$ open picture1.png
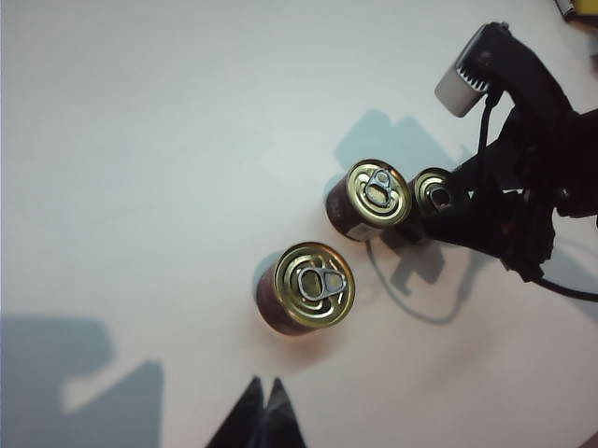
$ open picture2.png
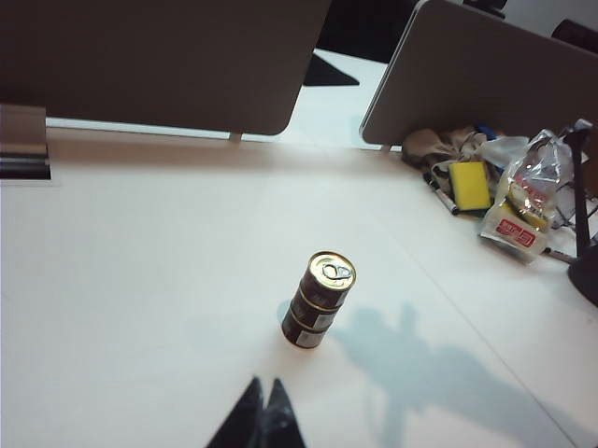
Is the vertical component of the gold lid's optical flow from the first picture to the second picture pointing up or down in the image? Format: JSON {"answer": "down"}
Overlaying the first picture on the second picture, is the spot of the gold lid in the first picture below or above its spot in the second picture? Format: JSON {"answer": "above"}
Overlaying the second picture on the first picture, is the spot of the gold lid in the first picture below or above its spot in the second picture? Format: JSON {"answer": "above"}
